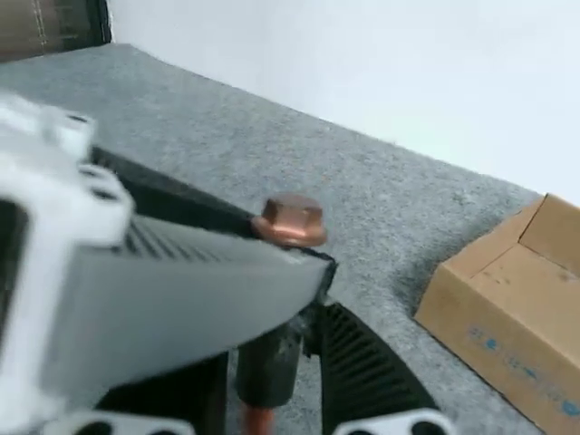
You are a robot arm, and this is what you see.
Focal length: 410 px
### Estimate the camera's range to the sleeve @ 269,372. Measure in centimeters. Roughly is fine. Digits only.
11

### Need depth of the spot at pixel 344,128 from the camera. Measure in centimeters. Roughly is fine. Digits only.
52

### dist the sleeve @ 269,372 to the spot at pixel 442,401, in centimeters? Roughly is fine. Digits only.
15

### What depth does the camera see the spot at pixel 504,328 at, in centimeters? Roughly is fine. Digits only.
22

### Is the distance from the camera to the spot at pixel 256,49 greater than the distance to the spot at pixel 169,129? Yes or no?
yes

